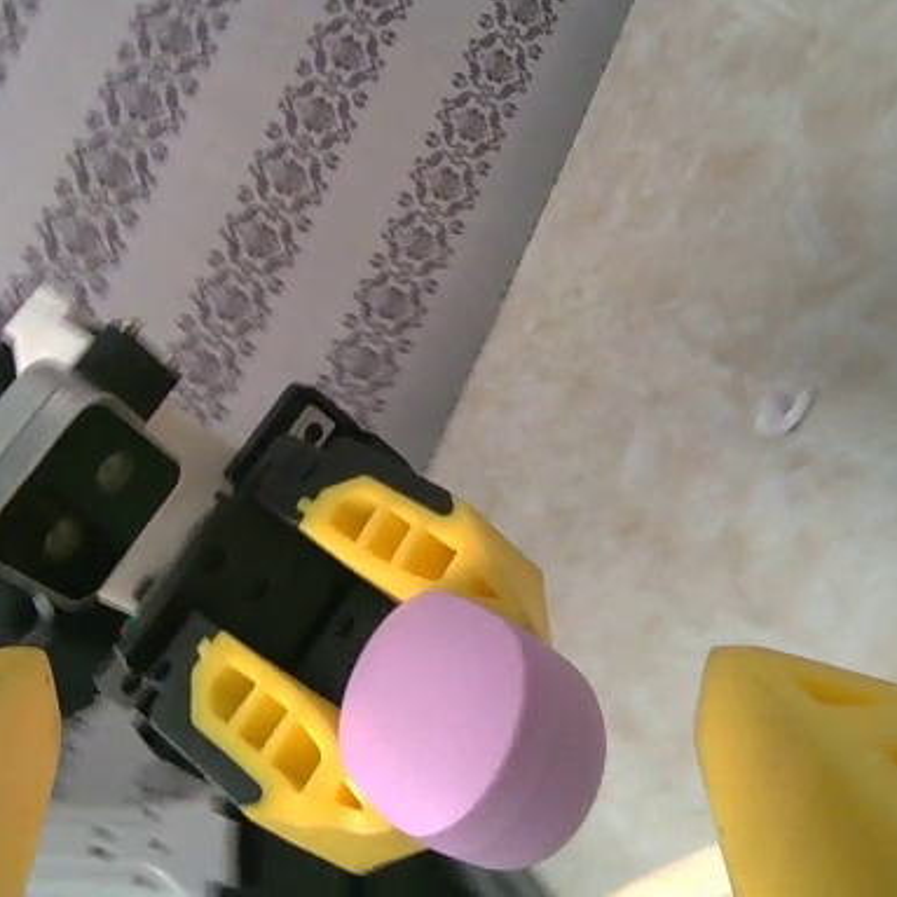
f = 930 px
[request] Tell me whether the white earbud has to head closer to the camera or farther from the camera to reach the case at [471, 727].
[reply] Closer
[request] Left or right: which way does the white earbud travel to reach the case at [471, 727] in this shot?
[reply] Left
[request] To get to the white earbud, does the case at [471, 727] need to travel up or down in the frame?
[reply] Up
